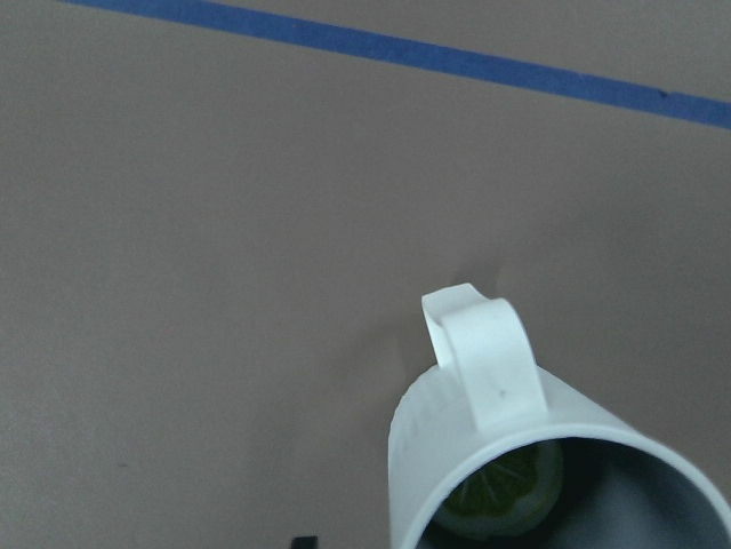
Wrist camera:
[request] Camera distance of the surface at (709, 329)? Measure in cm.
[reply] Approximately 21cm
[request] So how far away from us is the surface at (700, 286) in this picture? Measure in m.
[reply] Approximately 0.21m
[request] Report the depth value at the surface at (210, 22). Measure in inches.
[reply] Approximately 8in
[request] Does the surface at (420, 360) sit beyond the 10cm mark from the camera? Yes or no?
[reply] Yes
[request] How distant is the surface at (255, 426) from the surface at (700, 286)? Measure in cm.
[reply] Approximately 19cm
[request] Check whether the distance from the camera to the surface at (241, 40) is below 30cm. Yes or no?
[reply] Yes
